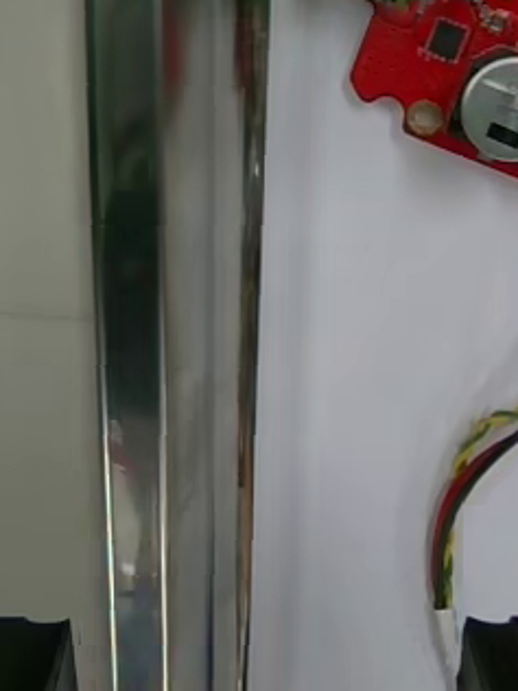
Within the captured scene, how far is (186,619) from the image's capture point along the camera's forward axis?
0.544 feet

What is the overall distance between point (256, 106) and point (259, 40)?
1.1 cm

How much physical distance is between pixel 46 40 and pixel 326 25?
1.99 inches

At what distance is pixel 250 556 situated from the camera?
0.610 ft

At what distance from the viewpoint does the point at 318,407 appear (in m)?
0.17

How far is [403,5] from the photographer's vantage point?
0.440 feet

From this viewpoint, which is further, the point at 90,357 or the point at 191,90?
the point at 90,357

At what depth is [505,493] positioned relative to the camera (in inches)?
6.96

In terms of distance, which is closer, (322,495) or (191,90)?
(191,90)

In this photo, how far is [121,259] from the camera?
0.13m

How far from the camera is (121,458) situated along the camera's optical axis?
0.14 m

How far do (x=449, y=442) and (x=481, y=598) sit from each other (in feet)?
0.12

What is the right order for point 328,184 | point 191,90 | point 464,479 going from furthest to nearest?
point 464,479, point 328,184, point 191,90

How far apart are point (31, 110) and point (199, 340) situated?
0.05 metres

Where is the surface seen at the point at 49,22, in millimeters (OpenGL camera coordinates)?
(-38, 58, -149)

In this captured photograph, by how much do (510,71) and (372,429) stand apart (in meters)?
0.08

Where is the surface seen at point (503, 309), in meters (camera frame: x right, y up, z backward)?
(0.046, 0.007, -0.162)

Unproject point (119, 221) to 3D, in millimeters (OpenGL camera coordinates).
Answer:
(-21, 19, -128)

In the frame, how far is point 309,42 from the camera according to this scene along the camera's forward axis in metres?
0.15

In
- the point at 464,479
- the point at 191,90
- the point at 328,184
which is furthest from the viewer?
the point at 464,479

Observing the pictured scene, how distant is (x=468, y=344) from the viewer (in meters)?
0.17

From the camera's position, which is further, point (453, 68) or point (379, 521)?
point (379, 521)

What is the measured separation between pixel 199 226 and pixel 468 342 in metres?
0.06
